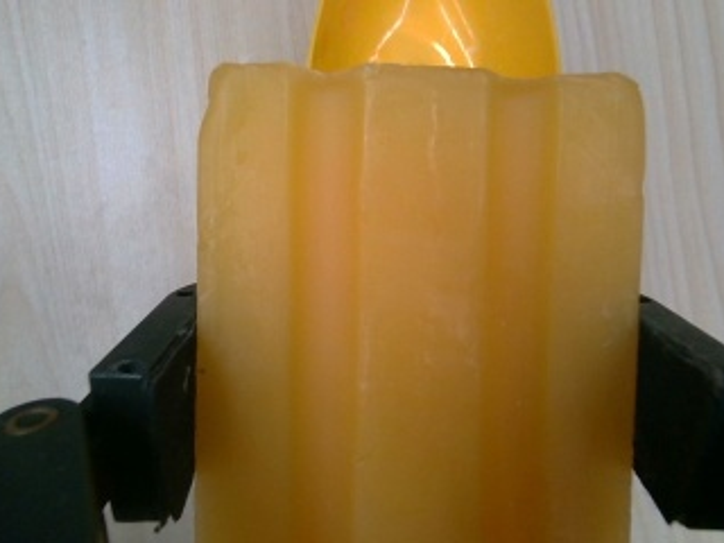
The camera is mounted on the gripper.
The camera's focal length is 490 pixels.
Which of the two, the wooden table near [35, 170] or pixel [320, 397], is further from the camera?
the wooden table near [35, 170]

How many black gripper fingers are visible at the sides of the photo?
Two black gripper fingers are visible, one on each side.

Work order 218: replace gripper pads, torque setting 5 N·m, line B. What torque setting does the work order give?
The work order gives a torque setting of 5 N·m.

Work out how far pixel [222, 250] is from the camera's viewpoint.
7.3 centimeters

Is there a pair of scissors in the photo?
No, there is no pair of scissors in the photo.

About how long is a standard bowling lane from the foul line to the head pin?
It is about 18.3 metres, or 60 feet, from the foul line to the head pin.

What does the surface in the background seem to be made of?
It seems to be made of pale wood or a wood-look laminate.

